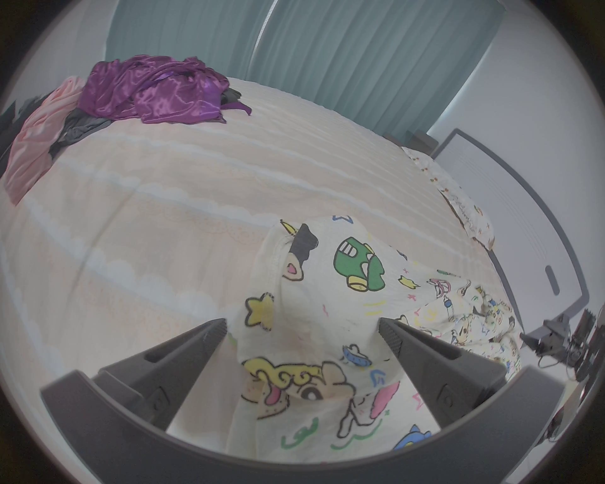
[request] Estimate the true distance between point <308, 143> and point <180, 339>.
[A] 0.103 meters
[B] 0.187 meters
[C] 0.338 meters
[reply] C
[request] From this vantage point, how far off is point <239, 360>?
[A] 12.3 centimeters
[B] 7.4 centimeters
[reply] B
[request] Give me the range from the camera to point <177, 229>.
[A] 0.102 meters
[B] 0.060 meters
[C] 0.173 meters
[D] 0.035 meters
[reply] A
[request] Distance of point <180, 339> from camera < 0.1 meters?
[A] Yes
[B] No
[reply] A
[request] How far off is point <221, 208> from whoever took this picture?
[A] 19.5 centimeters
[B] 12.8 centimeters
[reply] B
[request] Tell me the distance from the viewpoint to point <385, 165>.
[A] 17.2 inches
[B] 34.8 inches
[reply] A
